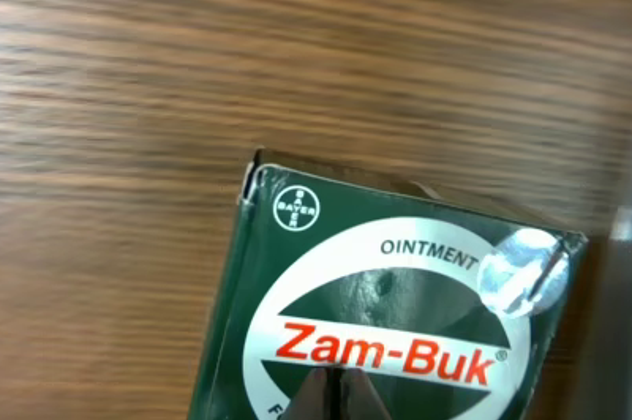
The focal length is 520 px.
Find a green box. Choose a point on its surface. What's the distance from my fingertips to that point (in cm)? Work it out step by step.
Where the fingertips would meet: pixel (334, 394), depth ≈ 9.5 cm
Green box: pixel (362, 245), depth ≈ 9.5 cm
Ahead = object depth - fingertip depth = 9.5 - 9.5 = 0.0 cm
Right of the fingertips ≈ 0.5 cm
Down from the fingertips ≈ -2.8 cm
Distance = sqrt(ahead^2 + right^2 + down^2) = sqrt(0.0^2 + 0.5^2 + (-2.8)^2) = 2.8 cm
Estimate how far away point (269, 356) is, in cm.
9.5
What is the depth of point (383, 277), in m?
0.096
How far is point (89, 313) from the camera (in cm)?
10.9
